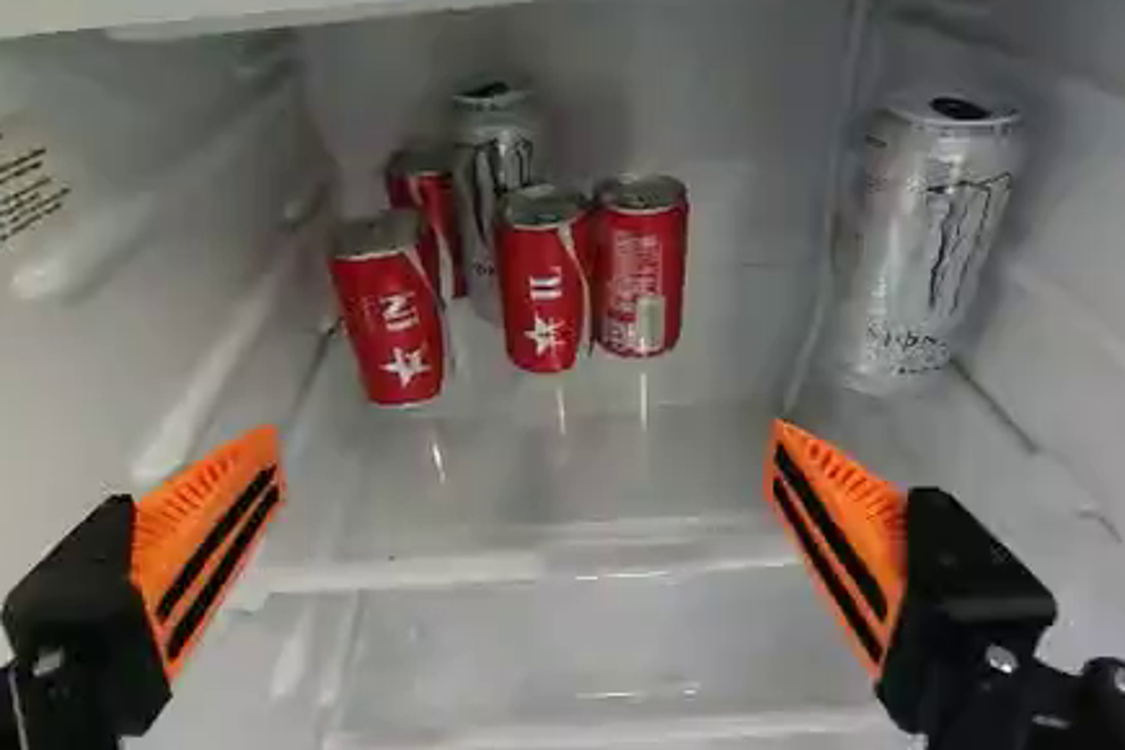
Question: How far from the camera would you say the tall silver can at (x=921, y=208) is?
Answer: 284 mm

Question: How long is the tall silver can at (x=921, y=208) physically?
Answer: 156 mm

